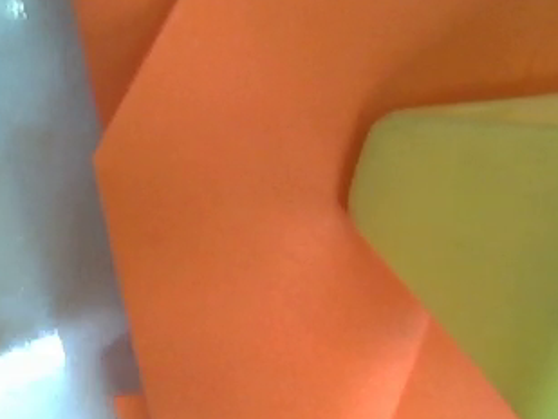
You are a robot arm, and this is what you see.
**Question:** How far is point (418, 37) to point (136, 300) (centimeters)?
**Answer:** 5.2

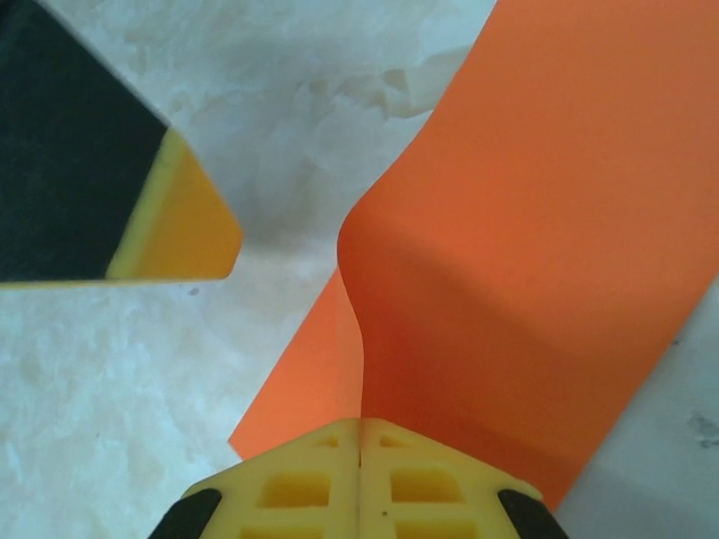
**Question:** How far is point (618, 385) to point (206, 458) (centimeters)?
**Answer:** 13.9

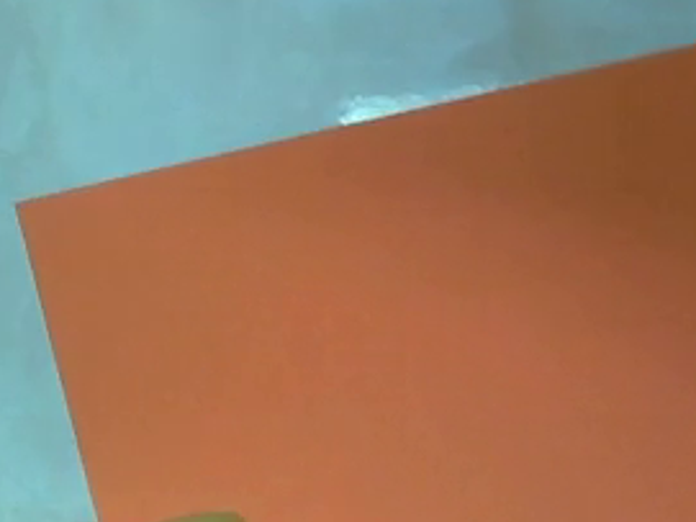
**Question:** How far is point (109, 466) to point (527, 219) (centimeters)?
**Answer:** 8.7

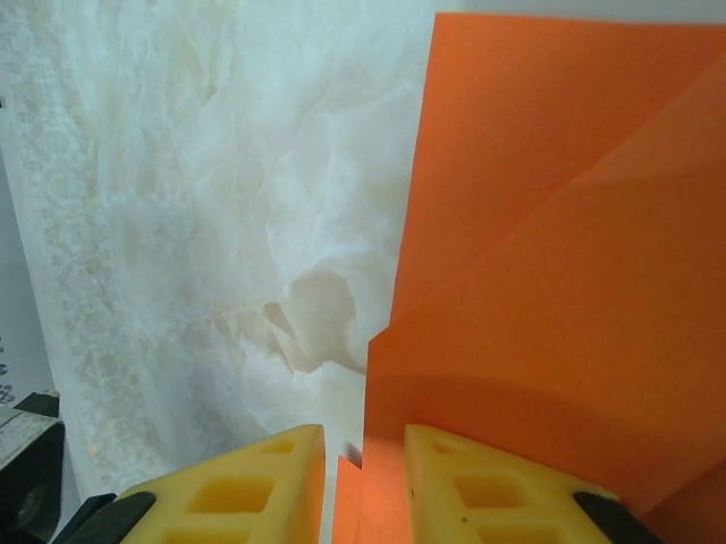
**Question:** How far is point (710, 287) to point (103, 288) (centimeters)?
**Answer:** 28.3

